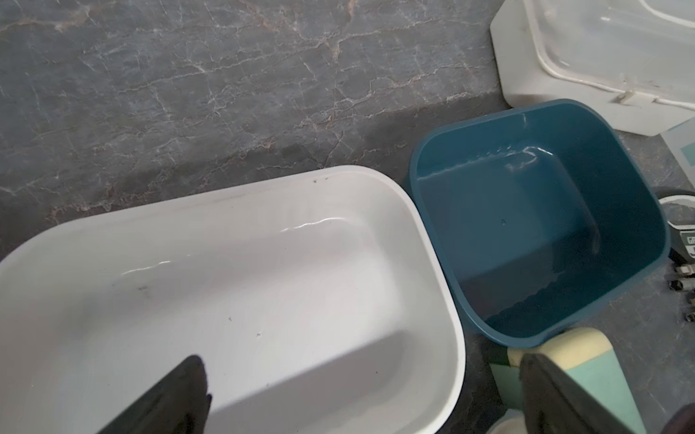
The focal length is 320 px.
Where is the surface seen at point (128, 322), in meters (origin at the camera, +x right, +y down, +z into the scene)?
(-0.145, 0.065, 0.222)

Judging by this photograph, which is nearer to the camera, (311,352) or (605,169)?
(311,352)

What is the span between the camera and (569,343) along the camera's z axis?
0.21 metres

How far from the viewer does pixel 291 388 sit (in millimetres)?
232

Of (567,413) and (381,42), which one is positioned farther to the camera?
(381,42)

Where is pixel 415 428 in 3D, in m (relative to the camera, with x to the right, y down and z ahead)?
(0.040, 0.112, 0.187)

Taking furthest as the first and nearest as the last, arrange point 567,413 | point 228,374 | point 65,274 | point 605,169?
point 605,169 > point 228,374 > point 65,274 > point 567,413

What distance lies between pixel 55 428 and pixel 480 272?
12.42 inches

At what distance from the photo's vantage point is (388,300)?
0.27 m

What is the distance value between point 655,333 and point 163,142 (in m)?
0.50

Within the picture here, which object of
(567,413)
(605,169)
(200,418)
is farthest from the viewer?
(605,169)

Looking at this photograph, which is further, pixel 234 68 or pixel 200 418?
pixel 234 68

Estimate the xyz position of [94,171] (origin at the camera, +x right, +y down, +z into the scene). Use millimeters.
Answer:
(-192, -34, 248)

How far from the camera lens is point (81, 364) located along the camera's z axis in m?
0.21

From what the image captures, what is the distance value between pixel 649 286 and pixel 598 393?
0.23m

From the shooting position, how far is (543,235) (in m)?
0.32

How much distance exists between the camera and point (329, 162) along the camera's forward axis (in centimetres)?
29.6

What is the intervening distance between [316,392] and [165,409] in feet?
0.55

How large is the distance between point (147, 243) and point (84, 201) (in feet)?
0.25

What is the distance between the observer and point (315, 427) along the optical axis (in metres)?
0.23

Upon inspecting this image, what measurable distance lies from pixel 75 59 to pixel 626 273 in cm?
49.9

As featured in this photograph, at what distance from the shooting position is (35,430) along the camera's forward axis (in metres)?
0.20

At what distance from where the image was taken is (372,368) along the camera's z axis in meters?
0.25
